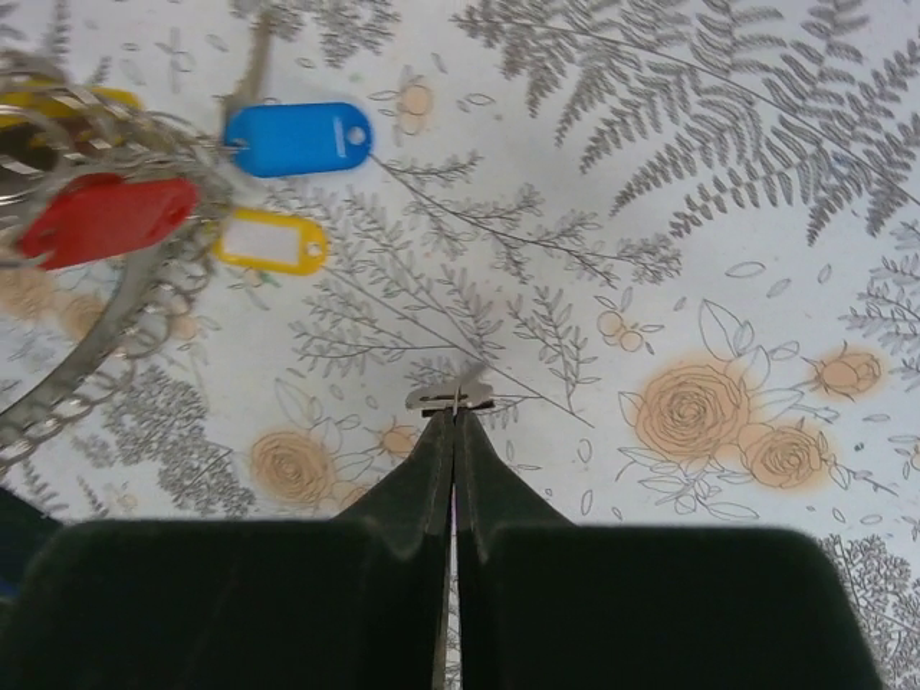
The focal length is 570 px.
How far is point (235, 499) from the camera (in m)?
0.27
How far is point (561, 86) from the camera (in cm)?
18.5
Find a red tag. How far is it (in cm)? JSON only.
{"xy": [94, 217], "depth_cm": 11.9}
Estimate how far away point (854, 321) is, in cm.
19.7
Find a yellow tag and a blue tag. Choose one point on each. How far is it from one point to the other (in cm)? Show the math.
Yellow tag: pixel (266, 240), depth ≈ 21.8 cm
Blue tag: pixel (296, 140), depth ≈ 18.6 cm
Offset across the image ≈ 3.4 cm
Depth offset = 21.8 − 18.6 = 3.2 cm
Straight-line distance = √(offset across the image² + depth offset²) = √(3.4² + 3.2²) = 4.7 cm
